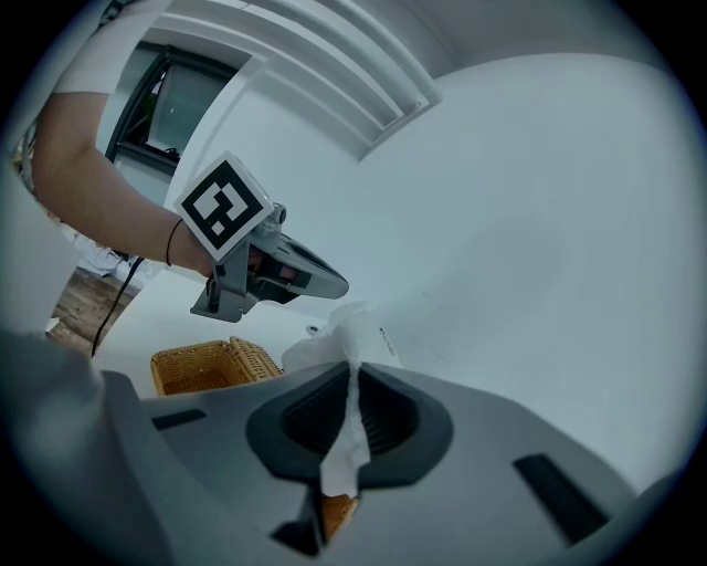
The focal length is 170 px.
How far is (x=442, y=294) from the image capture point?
0.342 m

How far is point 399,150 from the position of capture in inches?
26.22

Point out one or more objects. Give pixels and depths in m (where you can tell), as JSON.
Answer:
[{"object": "basket", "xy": [211, 366], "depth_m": 0.228}, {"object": "white tissue", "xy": [346, 336]}]

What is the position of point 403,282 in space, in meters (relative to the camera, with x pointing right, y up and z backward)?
(0.133, -0.009, -0.436)

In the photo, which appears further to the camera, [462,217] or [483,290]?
[462,217]

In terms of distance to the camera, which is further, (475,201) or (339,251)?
(339,251)

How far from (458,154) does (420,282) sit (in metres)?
0.438

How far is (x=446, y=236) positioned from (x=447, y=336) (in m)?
0.239

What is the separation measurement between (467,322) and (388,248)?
0.325 meters

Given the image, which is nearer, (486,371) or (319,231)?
(486,371)

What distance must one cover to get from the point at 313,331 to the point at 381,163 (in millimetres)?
856

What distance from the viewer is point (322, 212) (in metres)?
1.080

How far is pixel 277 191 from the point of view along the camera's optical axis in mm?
912

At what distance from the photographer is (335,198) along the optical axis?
3.428 ft

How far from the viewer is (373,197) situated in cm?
69.0

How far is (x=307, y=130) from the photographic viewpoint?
2.597 ft

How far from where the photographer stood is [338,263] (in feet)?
2.363

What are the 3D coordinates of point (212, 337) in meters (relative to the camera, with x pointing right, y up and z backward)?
(-0.333, -0.137, -0.308)
